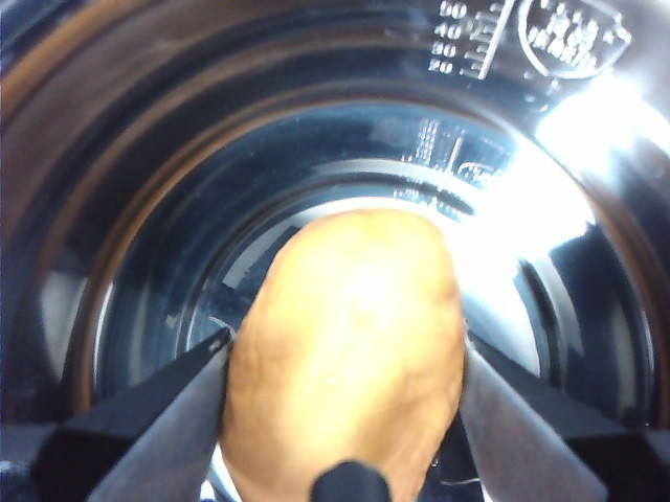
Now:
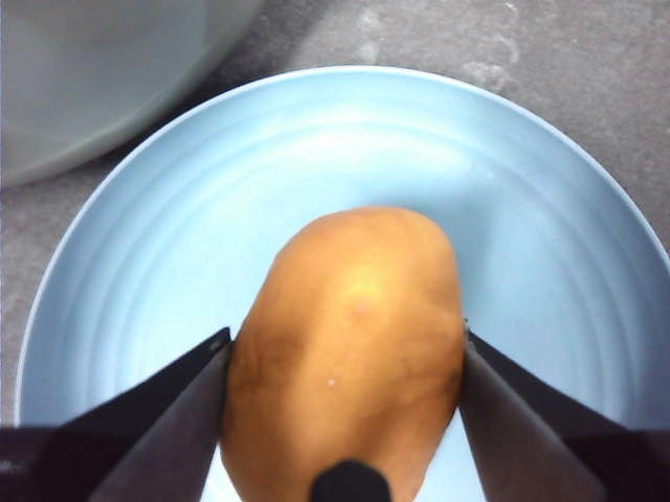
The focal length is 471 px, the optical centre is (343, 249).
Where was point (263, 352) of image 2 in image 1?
moved
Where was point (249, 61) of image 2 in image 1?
out of view
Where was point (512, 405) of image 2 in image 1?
on the gripper
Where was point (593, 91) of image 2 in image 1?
out of view
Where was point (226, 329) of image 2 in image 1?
on the gripper
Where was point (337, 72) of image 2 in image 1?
out of view
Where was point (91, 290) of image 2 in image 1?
out of view
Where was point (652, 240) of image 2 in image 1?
out of view
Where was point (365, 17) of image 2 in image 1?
out of view
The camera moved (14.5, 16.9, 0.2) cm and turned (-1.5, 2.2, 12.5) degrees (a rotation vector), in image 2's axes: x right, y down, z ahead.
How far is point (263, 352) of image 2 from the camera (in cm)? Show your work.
Same point in image 1: it moved, so can't triangulate
Depth by eye: about 10.4 cm
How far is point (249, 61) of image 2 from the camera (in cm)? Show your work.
Same point in image 1: out of view, so can't triangulate
Depth by eye: about 18.8 cm
